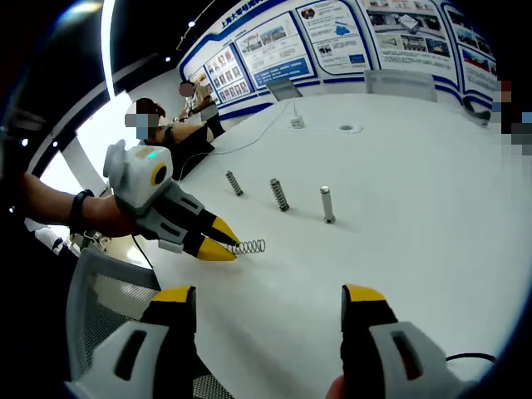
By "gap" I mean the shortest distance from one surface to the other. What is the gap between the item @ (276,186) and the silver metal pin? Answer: 67 millimetres
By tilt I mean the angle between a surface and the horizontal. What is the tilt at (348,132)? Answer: 0 degrees
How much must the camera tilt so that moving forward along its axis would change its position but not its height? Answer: 36 degrees
